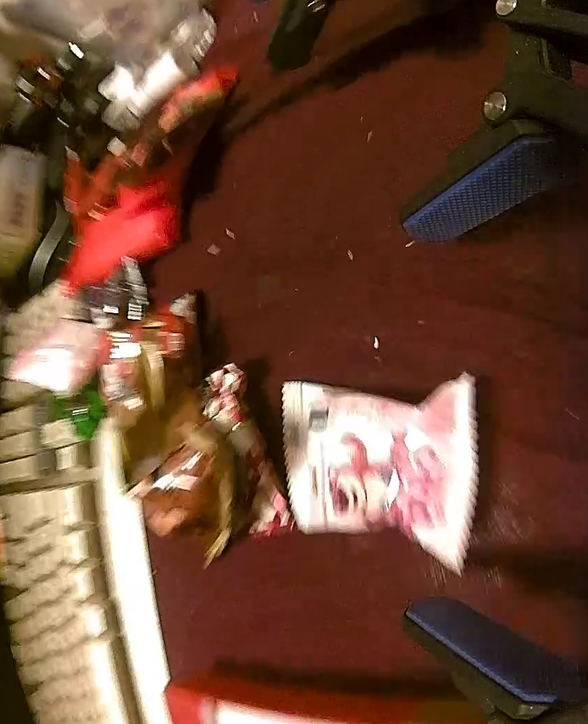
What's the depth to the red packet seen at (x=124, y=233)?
About 0.253 m.
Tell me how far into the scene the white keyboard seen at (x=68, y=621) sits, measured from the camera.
About 0.235 m.
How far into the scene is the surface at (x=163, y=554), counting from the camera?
About 0.227 m.
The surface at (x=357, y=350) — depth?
About 0.176 m.
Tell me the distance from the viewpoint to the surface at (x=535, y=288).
About 0.137 m.
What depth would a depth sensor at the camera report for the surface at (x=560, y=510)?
About 0.119 m.
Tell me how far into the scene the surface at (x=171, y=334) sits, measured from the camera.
About 0.215 m.
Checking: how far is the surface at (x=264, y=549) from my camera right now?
About 0.187 m.
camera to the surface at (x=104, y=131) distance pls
About 0.305 m.
